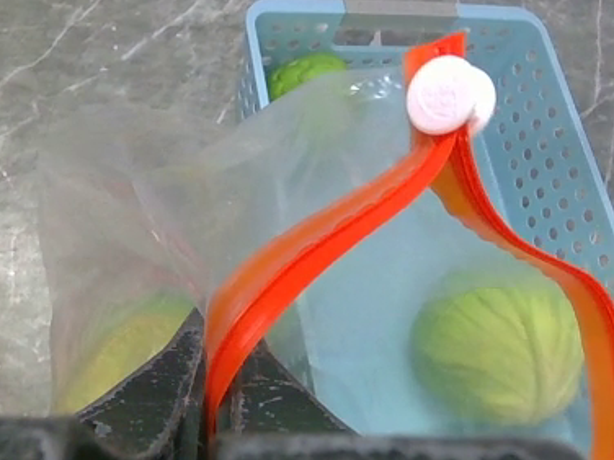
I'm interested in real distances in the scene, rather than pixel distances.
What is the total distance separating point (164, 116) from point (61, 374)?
17.9 cm

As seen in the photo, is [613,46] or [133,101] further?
[613,46]

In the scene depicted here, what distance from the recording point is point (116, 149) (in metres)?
0.400

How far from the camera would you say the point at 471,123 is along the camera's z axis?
0.438 ft

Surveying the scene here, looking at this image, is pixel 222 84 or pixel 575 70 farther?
pixel 575 70

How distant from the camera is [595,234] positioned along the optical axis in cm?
40.4

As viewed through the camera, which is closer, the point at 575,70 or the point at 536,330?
the point at 536,330

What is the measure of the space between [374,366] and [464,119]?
11.38 inches

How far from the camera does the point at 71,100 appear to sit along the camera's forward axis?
0.409 meters

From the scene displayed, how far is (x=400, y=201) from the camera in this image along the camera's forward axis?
0.462ft

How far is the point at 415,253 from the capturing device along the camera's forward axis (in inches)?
17.46

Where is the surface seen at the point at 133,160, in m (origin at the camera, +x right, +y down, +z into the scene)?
(-0.111, -0.044, 0.399)

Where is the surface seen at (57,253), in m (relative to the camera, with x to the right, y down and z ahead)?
(-0.148, 0.014, 0.369)

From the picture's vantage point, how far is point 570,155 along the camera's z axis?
1.369ft

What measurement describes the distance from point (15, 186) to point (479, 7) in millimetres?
322

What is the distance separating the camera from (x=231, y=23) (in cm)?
47.1

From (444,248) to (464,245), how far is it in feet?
0.045

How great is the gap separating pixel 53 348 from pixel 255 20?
225 mm

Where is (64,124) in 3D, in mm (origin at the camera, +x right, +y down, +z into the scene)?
(-156, -68, 400)

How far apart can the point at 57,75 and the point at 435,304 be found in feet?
0.924

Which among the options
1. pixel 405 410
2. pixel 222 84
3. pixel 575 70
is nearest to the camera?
pixel 405 410

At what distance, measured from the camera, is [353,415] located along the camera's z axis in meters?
0.390

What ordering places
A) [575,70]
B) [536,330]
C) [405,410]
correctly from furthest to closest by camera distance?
[575,70]
[405,410]
[536,330]
